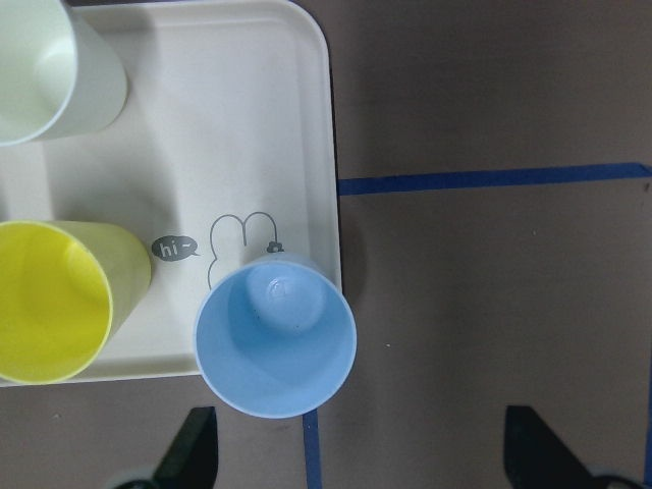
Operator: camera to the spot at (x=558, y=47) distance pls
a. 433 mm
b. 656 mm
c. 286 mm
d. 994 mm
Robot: c
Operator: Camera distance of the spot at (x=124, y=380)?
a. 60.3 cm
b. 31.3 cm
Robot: b
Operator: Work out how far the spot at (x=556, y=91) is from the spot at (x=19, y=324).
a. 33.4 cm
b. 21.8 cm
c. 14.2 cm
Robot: a
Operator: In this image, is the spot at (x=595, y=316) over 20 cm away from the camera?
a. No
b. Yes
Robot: b
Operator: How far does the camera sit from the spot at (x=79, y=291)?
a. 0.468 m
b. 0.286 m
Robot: b
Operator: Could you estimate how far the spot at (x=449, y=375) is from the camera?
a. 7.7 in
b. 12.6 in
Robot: b
